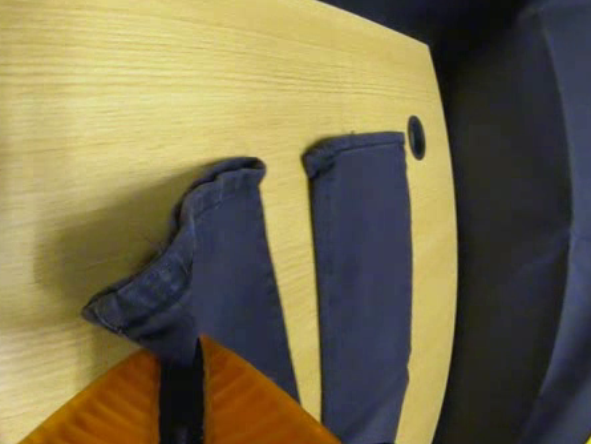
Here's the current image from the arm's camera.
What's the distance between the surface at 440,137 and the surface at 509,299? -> 28.8 centimeters.
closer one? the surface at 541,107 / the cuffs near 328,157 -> The cuffs near 328,157.
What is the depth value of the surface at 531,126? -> 50.0 centimeters.
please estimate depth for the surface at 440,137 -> 54.7 centimeters.
